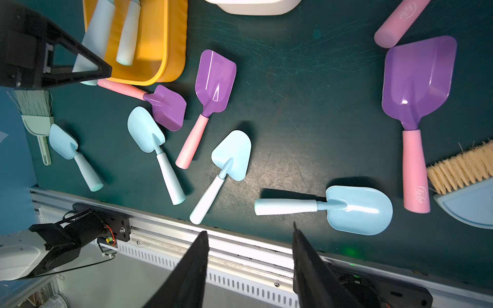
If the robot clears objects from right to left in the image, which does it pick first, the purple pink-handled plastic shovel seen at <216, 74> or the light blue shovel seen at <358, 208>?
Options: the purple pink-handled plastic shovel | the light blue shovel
the light blue shovel
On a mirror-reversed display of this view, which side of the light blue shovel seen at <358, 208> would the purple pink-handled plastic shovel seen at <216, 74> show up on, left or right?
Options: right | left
right
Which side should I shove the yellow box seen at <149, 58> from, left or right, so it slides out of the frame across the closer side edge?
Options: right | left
right
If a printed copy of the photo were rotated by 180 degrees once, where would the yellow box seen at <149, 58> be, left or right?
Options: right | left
right
